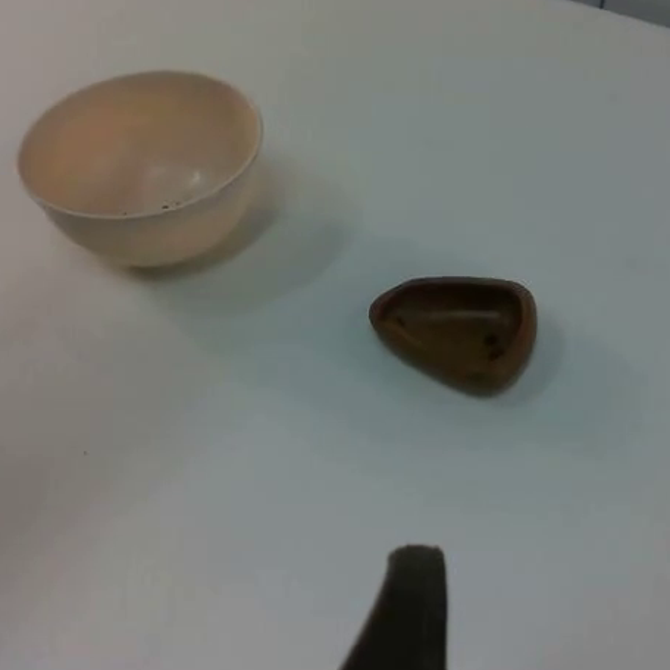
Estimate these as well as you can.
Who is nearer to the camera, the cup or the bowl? the cup
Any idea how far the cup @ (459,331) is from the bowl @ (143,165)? 25.1 cm
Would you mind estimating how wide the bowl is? 13.4 cm
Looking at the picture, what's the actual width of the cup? 8.9 cm
